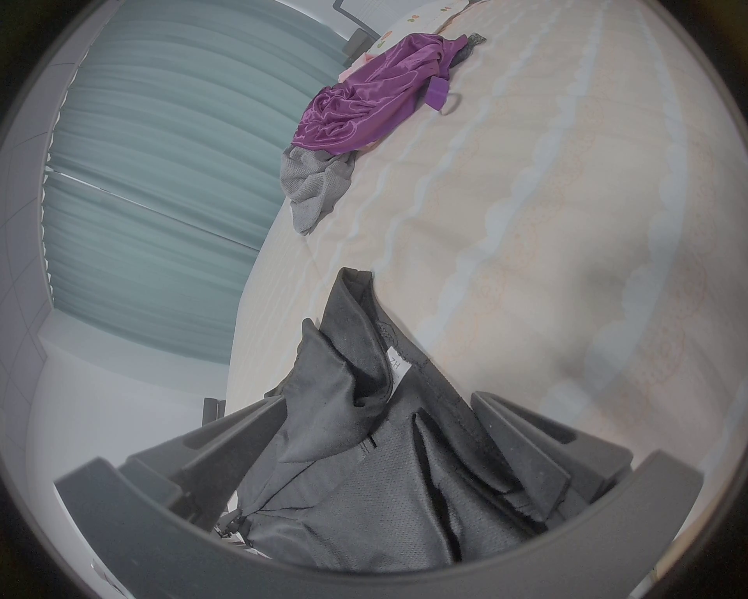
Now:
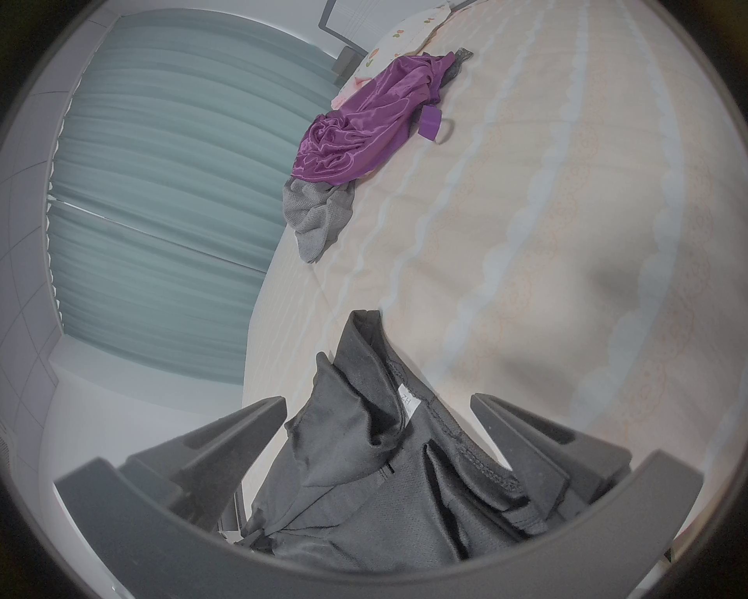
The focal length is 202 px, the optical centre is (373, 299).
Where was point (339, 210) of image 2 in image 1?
[337, 179]
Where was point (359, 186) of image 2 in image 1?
[360, 158]
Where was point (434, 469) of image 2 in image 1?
[424, 442]
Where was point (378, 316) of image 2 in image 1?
[369, 277]
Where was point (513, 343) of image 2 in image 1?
[517, 296]
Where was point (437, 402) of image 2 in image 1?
[430, 366]
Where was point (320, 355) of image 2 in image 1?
[306, 321]
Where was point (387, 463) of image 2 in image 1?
[369, 436]
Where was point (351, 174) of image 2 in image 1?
[352, 142]
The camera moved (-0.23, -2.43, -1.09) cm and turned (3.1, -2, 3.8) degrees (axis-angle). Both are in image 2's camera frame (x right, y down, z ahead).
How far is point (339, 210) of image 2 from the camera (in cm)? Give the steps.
Same point in image 1: (337, 179)
Lens distortion: too large to triangulate
Depth by eye ≈ 29.8 cm
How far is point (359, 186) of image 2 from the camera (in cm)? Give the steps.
Same point in image 1: (360, 158)
Lens distortion: too large to triangulate
Depth by eye ≈ 31.7 cm
